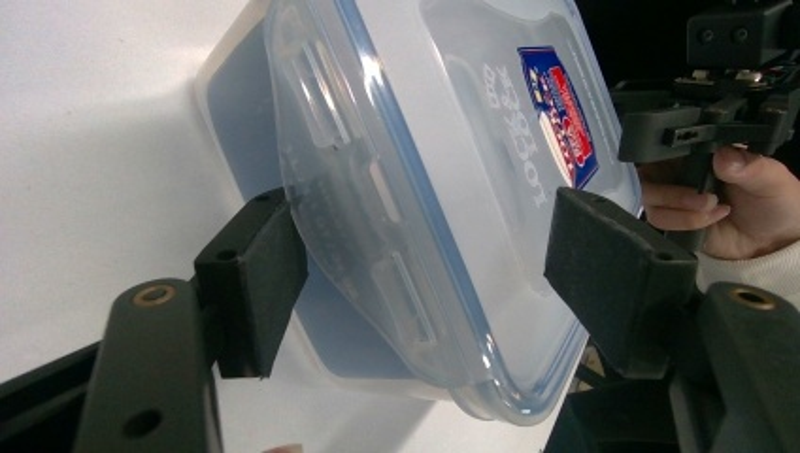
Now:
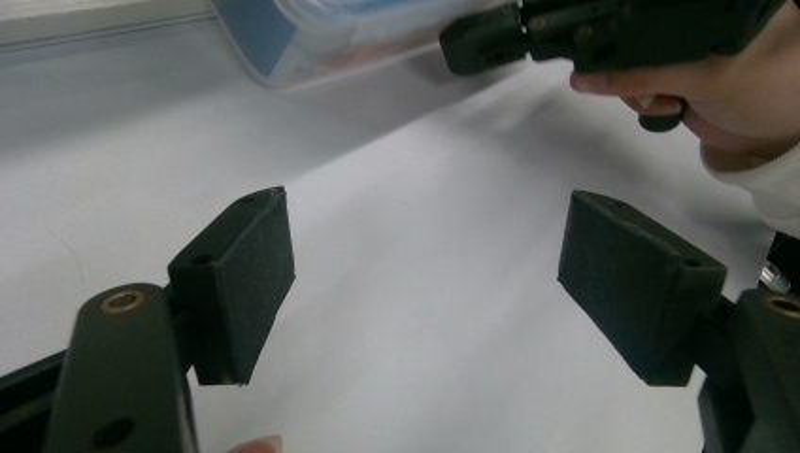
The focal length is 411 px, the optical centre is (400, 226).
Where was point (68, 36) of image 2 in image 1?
out of view
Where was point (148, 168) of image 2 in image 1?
out of view
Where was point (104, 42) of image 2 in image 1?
out of view
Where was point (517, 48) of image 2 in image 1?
moved
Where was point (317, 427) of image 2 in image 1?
out of view
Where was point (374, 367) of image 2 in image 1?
hidden
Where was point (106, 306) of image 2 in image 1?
on the gripper
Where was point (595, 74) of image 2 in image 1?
moved
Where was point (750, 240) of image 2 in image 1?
hidden
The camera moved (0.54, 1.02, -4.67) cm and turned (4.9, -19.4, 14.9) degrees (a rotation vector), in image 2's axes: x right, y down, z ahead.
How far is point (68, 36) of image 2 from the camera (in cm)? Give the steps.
In image 1: out of view, so can't triangulate
Estimated depth ≈ 16.3 cm
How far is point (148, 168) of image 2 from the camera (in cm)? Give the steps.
In image 1: out of view, so can't triangulate
Estimated depth ≈ 15.4 cm
